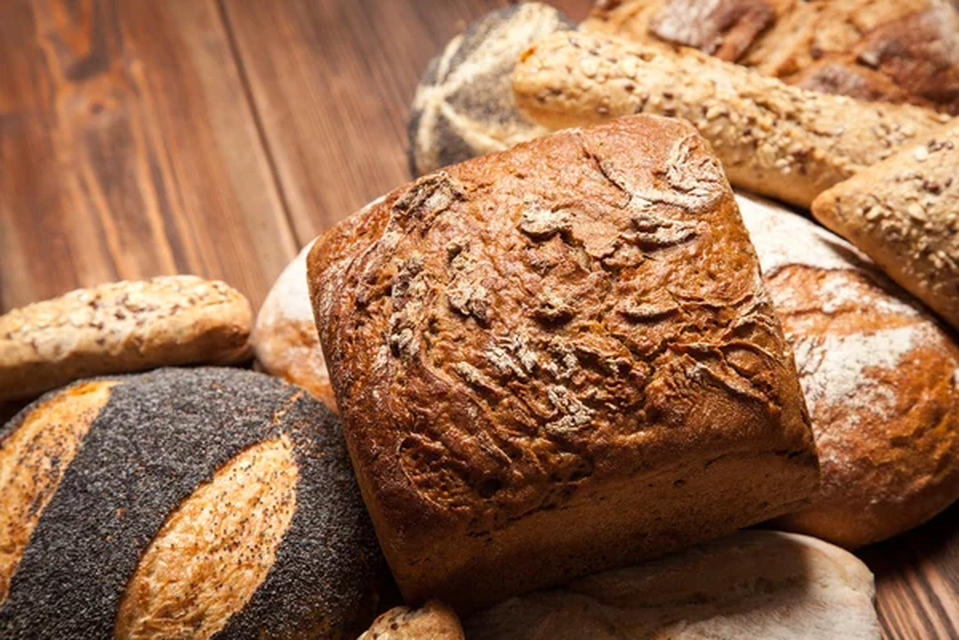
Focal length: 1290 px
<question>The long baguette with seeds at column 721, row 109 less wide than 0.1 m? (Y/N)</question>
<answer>Y.</answer>
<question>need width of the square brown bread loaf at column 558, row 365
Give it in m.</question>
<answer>0.151 m.</answer>
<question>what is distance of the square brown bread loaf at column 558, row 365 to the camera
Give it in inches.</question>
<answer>17.8 in.</answer>
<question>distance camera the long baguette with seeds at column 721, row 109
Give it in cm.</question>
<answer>56.5 cm.</answer>
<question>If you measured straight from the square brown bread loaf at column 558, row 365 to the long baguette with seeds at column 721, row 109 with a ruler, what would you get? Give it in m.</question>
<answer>0.175 m.</answer>
